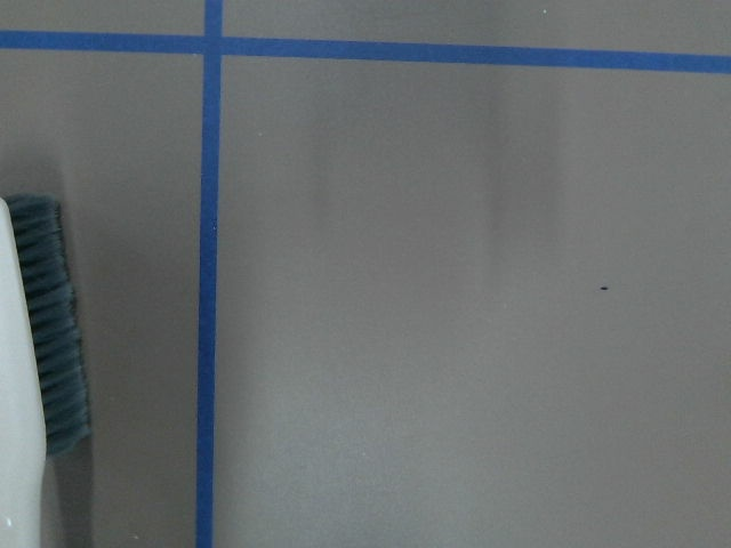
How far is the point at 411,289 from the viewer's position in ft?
1.020

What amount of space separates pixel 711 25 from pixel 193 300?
0.340m

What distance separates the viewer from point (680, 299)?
31.4 cm

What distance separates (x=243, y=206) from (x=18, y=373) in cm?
14.0

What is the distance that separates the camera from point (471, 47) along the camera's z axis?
0.302 metres

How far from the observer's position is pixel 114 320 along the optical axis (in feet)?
1.012

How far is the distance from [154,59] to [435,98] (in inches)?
6.35

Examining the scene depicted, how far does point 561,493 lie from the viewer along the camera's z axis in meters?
0.320

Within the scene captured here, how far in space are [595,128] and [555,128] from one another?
23 mm

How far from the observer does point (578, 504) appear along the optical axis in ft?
1.053

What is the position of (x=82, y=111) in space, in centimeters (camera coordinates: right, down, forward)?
(-16.2, -9.2, 30.0)

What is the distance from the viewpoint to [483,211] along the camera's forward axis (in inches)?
12.15

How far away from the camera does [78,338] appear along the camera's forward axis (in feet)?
1.006

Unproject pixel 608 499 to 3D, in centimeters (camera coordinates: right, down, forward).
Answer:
(14.7, 13.9, 32.1)

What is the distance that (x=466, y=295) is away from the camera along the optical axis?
1.023 feet

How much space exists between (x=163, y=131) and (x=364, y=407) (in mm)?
198

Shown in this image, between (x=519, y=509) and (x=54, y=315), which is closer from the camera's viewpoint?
(x=54, y=315)

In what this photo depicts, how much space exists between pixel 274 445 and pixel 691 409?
0.828 feet

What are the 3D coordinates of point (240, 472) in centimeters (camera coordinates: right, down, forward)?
(-7.6, 12.0, 31.6)
